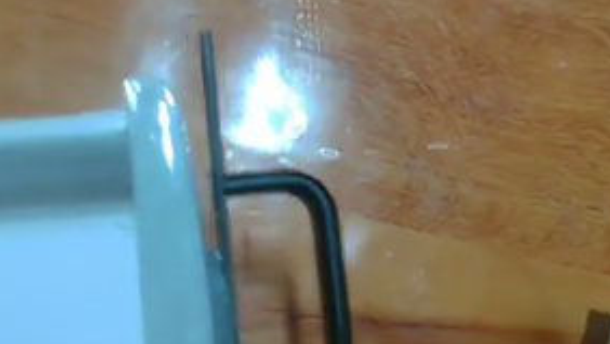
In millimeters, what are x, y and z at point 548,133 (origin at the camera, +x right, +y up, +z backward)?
(99, 16, -403)

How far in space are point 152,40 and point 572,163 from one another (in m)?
0.178

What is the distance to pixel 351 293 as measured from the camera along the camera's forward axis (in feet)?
1.293

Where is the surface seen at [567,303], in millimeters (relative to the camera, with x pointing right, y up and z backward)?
(106, -53, -399)

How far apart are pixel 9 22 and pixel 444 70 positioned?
0.178m

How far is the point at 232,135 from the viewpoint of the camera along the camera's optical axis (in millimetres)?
395

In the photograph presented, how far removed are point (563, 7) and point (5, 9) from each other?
0.228 meters

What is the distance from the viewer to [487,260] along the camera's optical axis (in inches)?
15.68

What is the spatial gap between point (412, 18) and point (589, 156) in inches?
3.61

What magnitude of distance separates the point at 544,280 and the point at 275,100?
130 mm

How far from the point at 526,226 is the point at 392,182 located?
57mm

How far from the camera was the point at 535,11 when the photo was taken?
40.6 cm

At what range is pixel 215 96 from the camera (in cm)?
39.4

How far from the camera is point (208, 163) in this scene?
394 millimetres

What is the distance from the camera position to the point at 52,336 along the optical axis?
287mm

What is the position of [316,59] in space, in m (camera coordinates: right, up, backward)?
(0.005, 0.046, -0.399)

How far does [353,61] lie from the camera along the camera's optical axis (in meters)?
0.400

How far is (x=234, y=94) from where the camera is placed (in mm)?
396
